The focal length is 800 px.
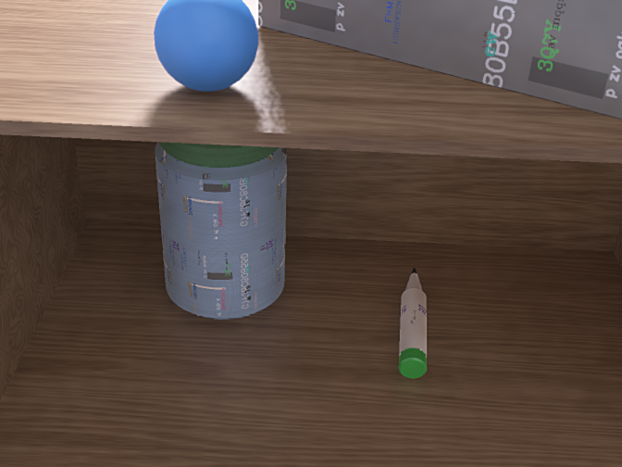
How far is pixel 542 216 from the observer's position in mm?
579

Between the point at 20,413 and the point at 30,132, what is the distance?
0.690 feet

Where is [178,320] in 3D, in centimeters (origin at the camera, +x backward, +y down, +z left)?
(-51.0, 5.5, 8.5)

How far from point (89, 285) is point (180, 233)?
0.10 m

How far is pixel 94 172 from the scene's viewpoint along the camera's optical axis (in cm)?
57.1

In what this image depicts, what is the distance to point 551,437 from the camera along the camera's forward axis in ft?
1.43

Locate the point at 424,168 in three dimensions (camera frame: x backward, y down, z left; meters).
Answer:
(-0.560, -0.046, -0.080)

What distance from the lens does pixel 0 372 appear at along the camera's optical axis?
1.459 ft

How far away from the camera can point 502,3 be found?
0.31 metres

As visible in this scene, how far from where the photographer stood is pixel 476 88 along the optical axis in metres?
0.33

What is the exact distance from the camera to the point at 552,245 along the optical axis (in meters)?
0.59

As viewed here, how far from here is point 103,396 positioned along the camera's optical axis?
1.482 feet

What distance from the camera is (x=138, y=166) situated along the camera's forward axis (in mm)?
567

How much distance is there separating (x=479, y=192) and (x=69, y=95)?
0.34 metres

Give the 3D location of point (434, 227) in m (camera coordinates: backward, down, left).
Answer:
(-0.587, -0.004, -0.091)

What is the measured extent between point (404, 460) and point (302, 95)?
210mm
